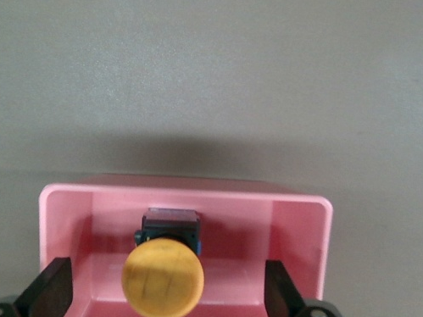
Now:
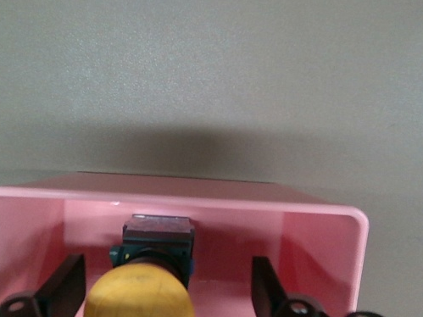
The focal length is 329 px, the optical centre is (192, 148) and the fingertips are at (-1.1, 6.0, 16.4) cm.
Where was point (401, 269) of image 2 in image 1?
[369, 251]
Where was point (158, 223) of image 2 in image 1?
[170, 214]
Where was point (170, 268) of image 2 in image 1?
[184, 243]
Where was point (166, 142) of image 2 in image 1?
[175, 149]
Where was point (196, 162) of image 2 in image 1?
[200, 164]
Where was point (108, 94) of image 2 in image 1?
[128, 110]
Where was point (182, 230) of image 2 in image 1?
[190, 219]
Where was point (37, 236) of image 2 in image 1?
[75, 224]
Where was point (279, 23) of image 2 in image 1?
[266, 51]
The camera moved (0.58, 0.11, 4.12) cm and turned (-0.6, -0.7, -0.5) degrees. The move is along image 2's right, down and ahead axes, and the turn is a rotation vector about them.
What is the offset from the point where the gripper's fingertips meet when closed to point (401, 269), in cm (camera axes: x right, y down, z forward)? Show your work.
In image 1: (369, 251)
Lens distortion: small
Without the rotation = (369, 251) rotated by (0.6, 0.7, 0.5) degrees = (373, 249)
Shift in x = 373 - 401 = -28 px
Pixels from centre = 373 - 192 = 181 px
Depth = (focal length × move right - pixels from centre × move ahead) / shift = (329 × 0.58 - 181 × 4.12) / (-28) = (190.82 - 745.72) / (-28) = -554.9 / (-28) = 19.8 cm
Right of the camera = (x - centre x) × depth / focal length = (401 - 192) × 19.8 / 329 = 12.6 cm
Down from the camera = (y - centre y) × depth / focal length = (269 - 148) × 19.8 / 329 = 7.3 cm
From the fingertips = (right, down, depth) - fingertips = (12.6, 7.3, 19.8) - (-1.1, 6.0, 16.4) = (13.7, 1.3, 3.4) cm
Between the fingers? no
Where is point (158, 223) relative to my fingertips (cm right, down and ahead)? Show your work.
In image 1: (170, 214)
Lens distortion: small
Without the rotation = (170, 214) rotated by (0.6, 0.7, 0.5) degrees = (174, 210)
Shift in x = 174 - 158 = 16 px
Pixels from centre = 174 - 192 = -18 px
Depth = (focal length × move right - pixels from centre × move ahead) / shift = (329 × 0.58 - (-18) × 4.12) / 16 = (190.82 - (-74.16)) / 16 = 264.98 / 16 = 16.6 cm
Right of the camera = (x - centre x) × depth / focal length = (158 - 192) × 16.6 / 329 = -1.7 cm
Down from the camera = (y - centre y) × depth / focal length = (223 - 148) × 16.6 / 329 = 3.8 cm
From the fingertips = (right, down, depth) - fingertips = (-1.7, 3.8, 16.6) - (-1.1, 6.0, 16.4) = (-0.6, -2.2, 0.2) cm
Between the fingers? no
